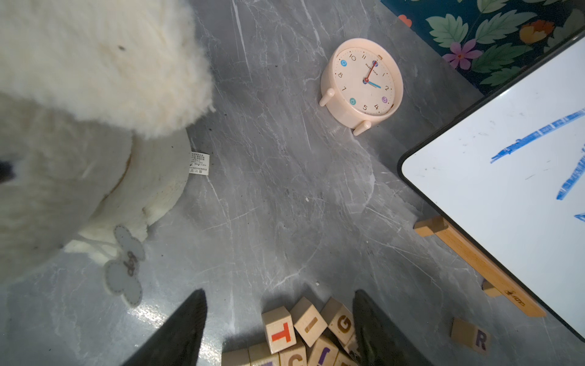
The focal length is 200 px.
Of the white plush dog at (x=106, y=83) and the small cream clock at (x=362, y=88), the object with the smaller distance to the gripper's fingertips is the white plush dog.
To get to the spot where the wooden stand at (x=437, y=226) is, the white plush dog at (x=106, y=83) should go, by the camera's axes, 11 inches to the right, 3 inches down and 8 inches forward.
